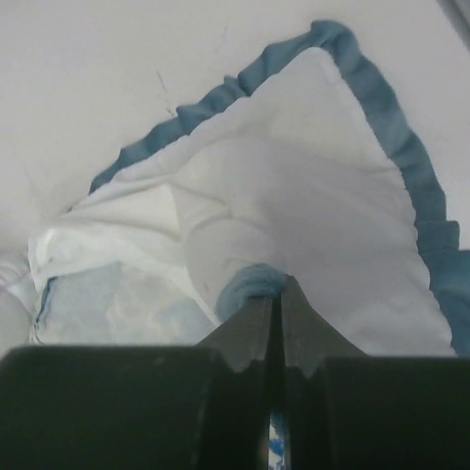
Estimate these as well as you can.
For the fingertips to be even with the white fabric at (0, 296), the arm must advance 15 centimeters.
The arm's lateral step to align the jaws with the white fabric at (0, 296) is 32 centimeters left.
